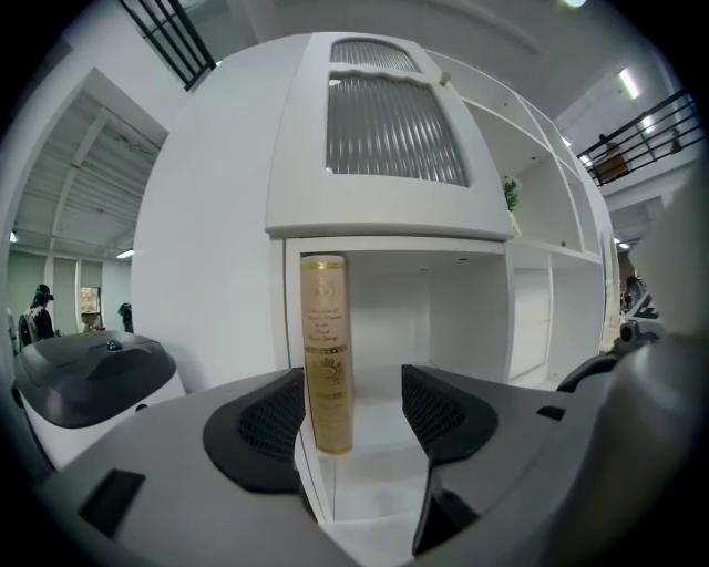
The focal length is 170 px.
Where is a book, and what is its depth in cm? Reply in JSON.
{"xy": [327, 356], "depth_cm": 15.0}
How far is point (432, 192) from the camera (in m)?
0.159
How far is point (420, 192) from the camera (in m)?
0.158
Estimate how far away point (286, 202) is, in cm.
14.6
